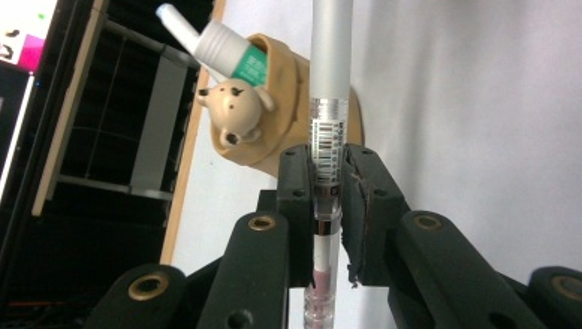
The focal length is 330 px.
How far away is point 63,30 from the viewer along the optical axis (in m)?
1.463

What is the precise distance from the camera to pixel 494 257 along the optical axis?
0.458 feet

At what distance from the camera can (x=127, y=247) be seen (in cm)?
166.3

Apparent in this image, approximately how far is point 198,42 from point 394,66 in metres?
0.121

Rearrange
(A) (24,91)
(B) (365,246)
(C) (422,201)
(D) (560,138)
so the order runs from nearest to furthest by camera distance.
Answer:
(B) (365,246) → (D) (560,138) → (C) (422,201) → (A) (24,91)

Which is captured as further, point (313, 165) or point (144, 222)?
point (144, 222)

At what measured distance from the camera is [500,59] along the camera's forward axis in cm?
15.6

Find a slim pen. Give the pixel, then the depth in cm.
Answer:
(329,94), 8.6 cm

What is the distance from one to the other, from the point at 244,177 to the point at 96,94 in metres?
1.575

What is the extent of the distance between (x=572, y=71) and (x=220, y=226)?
0.961 ft

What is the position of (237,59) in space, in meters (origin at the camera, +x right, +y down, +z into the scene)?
(-0.031, -0.061, 0.188)

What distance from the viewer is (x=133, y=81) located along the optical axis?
167.6 centimetres

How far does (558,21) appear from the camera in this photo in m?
0.141

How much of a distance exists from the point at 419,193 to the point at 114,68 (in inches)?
70.58

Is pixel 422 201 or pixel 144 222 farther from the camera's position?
pixel 144 222

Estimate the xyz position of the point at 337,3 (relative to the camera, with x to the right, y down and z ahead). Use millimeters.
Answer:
(11, -40, 79)

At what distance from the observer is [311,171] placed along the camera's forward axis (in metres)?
0.089

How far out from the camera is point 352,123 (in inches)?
7.96
